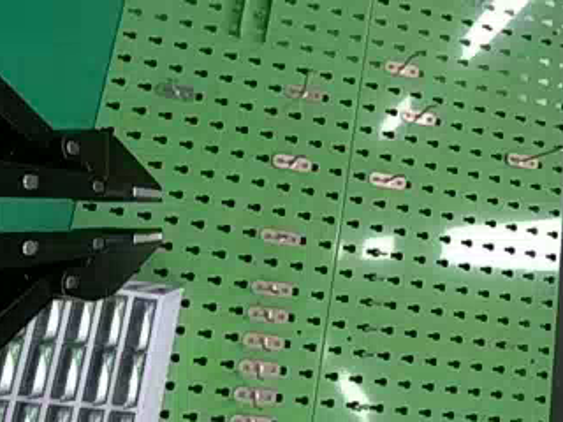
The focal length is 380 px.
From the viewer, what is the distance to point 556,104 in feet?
2.672

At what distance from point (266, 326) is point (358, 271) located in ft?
0.674

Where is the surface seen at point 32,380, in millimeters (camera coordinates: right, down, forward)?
(-342, 235, 548)

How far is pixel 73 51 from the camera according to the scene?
0.645 metres

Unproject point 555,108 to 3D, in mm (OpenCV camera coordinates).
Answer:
(624, -235, 812)

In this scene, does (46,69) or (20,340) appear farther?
(46,69)

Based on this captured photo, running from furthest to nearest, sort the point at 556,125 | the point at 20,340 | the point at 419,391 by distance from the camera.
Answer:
1. the point at 556,125
2. the point at 419,391
3. the point at 20,340

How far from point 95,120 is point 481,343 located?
2.914 feet

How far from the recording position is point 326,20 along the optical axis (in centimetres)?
79.9

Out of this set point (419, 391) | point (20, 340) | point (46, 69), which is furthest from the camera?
point (419, 391)

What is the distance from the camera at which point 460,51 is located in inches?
31.97

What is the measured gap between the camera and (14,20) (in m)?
0.529

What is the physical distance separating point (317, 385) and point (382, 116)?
554 mm

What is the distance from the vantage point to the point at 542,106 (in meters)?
0.809

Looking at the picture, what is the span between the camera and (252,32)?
2.578 ft

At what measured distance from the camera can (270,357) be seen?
0.716 m

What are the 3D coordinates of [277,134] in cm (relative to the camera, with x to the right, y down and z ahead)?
(-0.7, -15.3, 76.4)

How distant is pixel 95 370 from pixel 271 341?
29.3 centimetres

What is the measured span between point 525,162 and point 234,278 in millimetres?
667

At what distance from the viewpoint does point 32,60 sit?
1.856ft

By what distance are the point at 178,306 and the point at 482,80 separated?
790mm

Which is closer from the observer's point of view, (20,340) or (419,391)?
(20,340)
